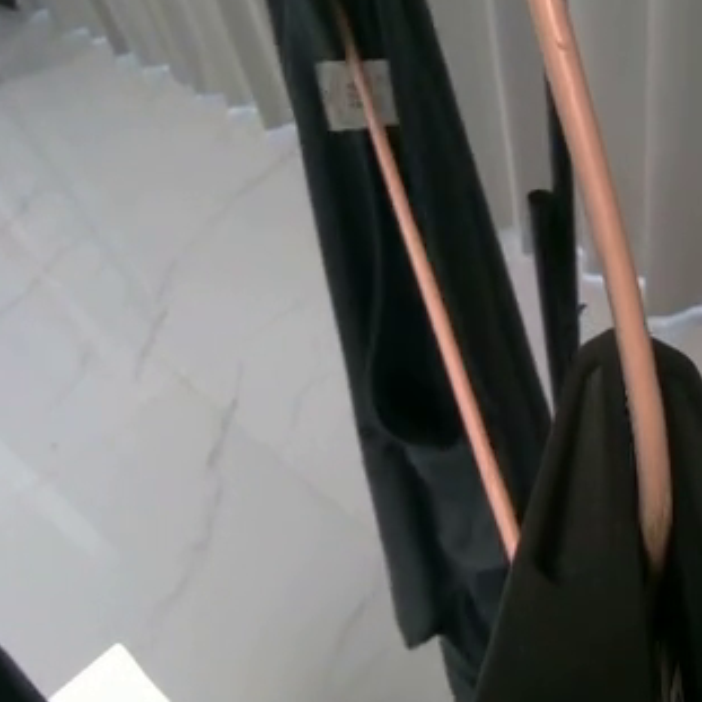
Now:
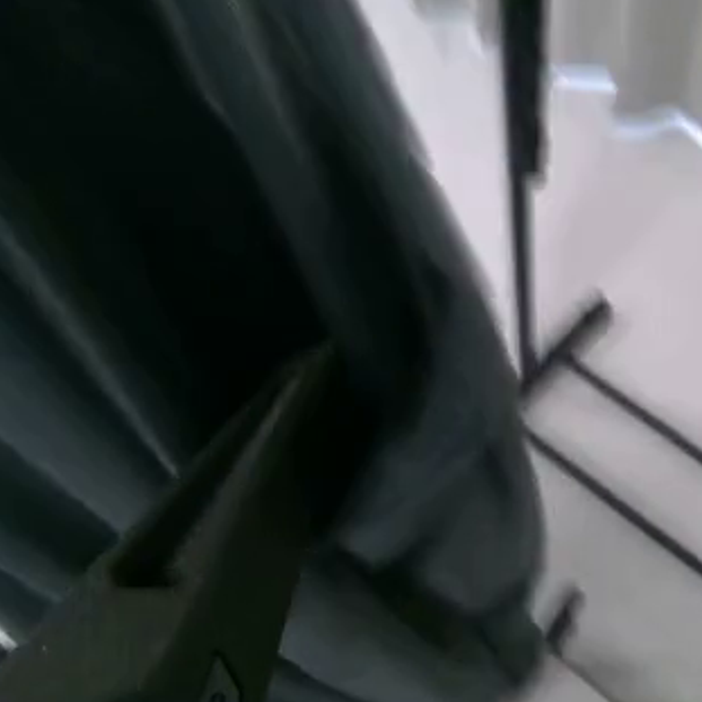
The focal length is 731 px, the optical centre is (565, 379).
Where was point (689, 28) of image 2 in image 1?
out of view
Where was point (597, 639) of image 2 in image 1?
out of view
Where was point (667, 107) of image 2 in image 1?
[694, 299]
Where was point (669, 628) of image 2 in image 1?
out of view
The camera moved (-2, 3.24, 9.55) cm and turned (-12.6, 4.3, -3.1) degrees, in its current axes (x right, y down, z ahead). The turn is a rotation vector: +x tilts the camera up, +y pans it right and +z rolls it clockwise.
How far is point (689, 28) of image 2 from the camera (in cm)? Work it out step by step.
Same point in image 1: out of view, so can't triangulate
Estimated depth ≈ 130.9 cm
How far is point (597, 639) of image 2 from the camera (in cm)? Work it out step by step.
Same point in image 1: out of view, so can't triangulate
Estimated depth ≈ 100.4 cm
